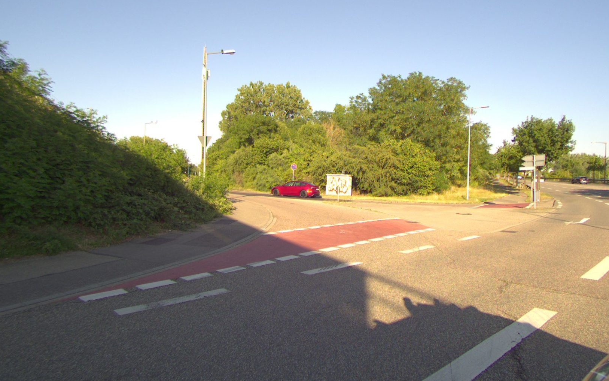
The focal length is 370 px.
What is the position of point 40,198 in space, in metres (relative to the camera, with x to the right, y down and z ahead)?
(-5.59, 0.16, 7.87)

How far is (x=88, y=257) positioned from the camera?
7.02m

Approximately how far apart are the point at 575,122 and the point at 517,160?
11.2m

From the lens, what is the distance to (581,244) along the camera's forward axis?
32.4ft

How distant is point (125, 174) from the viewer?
430 inches

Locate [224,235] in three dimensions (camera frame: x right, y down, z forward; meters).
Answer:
(-2.20, 1.17, 10.16)

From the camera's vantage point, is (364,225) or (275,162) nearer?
(364,225)

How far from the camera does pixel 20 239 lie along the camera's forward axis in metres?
6.95

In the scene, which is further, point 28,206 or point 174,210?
point 174,210

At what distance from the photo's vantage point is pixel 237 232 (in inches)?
418

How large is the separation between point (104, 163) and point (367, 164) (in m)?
28.7

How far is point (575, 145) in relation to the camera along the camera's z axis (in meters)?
37.8

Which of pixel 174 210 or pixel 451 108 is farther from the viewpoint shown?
pixel 451 108

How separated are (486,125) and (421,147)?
33.1 ft

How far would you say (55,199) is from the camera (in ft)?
25.8

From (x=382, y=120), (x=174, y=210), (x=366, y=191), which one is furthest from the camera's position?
(x=382, y=120)

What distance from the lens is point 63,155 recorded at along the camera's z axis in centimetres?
899

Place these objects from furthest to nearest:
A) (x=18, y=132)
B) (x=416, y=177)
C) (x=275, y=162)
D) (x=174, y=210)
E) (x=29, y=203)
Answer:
1. (x=275, y=162)
2. (x=416, y=177)
3. (x=174, y=210)
4. (x=18, y=132)
5. (x=29, y=203)

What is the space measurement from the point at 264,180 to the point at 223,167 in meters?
11.2

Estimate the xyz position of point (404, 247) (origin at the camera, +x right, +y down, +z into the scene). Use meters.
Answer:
(2.38, 1.31, 8.88)

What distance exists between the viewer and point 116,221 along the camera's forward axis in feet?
29.8

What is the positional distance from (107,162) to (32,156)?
6.66ft

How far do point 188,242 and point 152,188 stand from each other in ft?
10.4
